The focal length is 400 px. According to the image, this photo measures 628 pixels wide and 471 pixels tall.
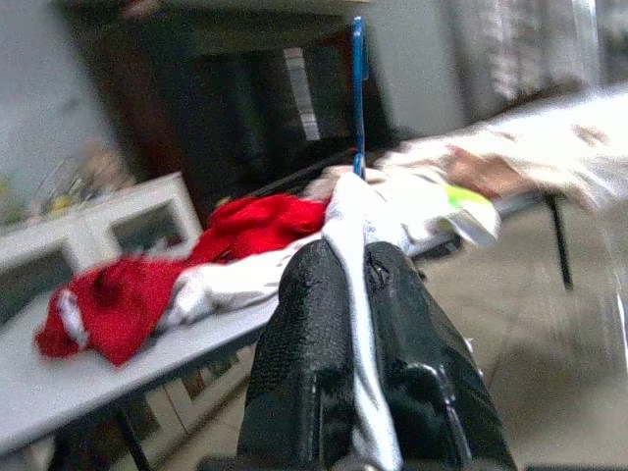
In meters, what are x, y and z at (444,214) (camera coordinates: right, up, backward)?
(0.167, 0.027, -0.530)

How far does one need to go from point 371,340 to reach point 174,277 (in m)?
0.52

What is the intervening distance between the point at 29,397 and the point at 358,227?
512 mm

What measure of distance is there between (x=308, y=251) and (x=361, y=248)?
0.038ft

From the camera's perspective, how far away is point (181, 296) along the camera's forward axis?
510mm

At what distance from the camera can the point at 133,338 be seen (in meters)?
0.46

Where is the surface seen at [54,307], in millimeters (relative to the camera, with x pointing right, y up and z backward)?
(-371, -102, -545)

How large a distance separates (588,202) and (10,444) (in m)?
0.77

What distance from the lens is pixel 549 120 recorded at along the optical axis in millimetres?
776

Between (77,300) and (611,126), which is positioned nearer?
(77,300)

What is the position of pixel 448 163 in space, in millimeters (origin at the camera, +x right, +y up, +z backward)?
(218, 121, -673)

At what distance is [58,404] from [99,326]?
9.6 cm

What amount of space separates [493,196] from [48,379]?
0.64 m

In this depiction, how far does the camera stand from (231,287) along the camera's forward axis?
1.678 feet

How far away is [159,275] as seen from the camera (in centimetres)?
55.4

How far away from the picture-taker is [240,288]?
0.51m

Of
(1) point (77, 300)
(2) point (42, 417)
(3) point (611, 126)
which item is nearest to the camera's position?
(2) point (42, 417)

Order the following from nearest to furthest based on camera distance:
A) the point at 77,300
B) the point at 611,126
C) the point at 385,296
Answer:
1. the point at 385,296
2. the point at 77,300
3. the point at 611,126

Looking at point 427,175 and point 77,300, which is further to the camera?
point 427,175

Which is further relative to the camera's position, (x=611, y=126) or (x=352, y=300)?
(x=611, y=126)

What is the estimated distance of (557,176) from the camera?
589 millimetres

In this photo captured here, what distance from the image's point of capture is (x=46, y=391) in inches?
17.20

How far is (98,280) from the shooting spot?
527mm
